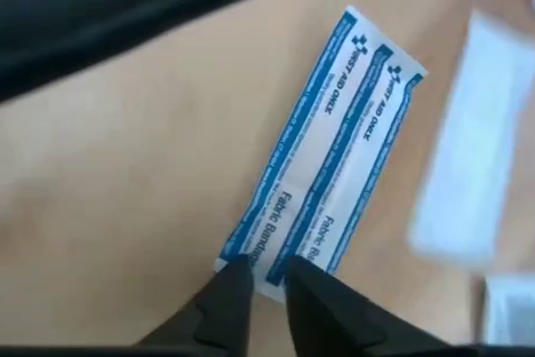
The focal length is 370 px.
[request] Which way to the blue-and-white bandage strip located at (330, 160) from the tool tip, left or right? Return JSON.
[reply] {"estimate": "right"}
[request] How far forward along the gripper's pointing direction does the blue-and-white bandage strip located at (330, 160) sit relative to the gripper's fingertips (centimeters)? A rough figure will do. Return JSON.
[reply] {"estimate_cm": 1}
